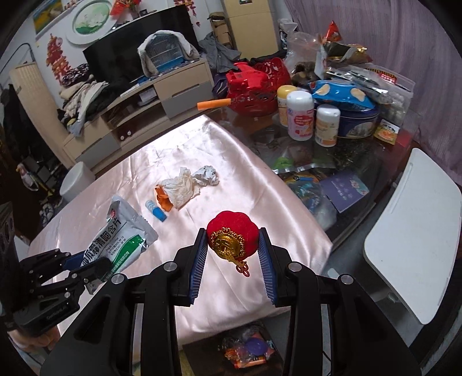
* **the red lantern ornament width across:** 37 mm
